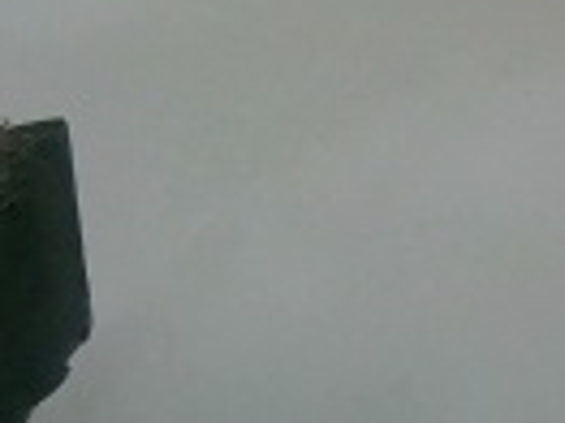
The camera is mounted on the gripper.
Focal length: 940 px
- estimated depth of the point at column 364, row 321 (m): 0.18
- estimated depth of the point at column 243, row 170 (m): 0.20
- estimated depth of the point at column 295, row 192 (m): 0.20
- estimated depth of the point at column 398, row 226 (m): 0.19
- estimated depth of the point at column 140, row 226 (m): 0.19
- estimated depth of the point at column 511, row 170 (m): 0.20
